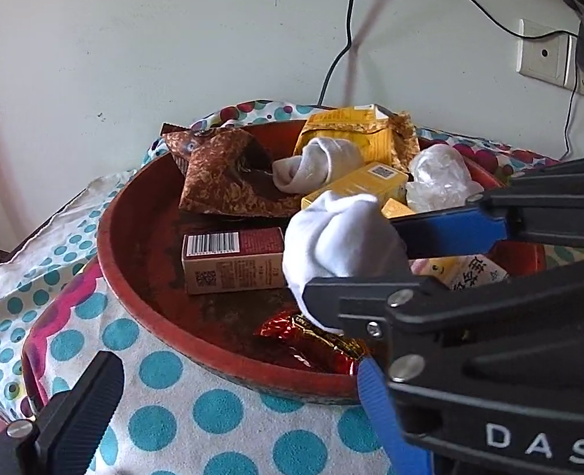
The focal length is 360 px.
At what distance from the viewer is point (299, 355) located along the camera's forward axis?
0.185m

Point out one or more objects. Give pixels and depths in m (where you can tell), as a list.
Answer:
- red round tray (141, 279)
- brown snack bag (223, 174): 0.238 m
- dotted tablecloth (246, 443): 0.145 m
- rolled white sock (334, 241): 0.125 m
- dark red box (235, 259): 0.210 m
- red candy wrapper (305, 335): 0.176 m

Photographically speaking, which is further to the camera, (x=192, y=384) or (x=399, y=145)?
(x=399, y=145)

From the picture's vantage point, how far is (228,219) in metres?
0.262

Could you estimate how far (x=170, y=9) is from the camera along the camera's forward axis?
1.594 feet

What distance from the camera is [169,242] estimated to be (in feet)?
0.877

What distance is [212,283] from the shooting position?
218 mm

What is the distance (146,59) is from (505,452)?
2.235 feet

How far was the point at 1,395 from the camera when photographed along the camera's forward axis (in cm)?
28.1

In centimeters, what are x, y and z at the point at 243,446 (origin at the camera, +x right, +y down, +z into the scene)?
(-2.0, 9.5, 14.4)

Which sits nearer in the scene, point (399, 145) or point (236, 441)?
point (236, 441)

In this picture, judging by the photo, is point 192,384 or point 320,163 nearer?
point 192,384

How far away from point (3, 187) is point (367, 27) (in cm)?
109.9

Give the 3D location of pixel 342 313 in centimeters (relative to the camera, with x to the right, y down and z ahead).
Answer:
(1.6, 2.3, 10.7)

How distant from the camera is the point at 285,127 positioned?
39.0 centimetres

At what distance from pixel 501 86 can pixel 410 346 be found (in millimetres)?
535

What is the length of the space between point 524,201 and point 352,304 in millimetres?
74

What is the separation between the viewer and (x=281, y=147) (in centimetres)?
39.3
